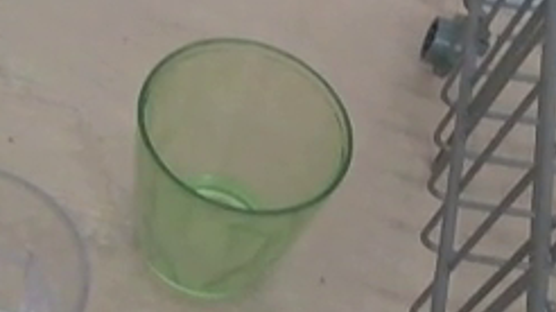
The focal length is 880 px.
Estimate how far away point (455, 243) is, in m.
0.444
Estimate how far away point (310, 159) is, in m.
0.371
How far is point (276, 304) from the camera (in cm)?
40.2
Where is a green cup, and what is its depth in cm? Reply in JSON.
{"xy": [242, 166], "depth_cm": 41.9}
